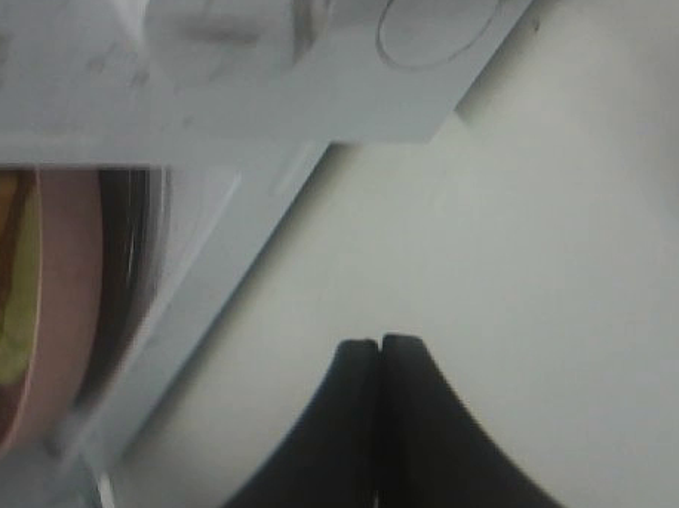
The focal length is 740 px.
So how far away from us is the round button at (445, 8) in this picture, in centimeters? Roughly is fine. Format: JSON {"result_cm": 18}
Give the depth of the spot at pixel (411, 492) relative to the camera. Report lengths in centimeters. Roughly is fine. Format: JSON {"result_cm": 8}
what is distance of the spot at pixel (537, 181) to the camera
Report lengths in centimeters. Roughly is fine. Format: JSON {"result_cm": 21}
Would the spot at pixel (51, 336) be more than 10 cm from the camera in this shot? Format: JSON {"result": true}
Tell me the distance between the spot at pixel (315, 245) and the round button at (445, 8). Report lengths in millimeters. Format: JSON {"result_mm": 137}
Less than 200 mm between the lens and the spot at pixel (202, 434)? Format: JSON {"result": false}
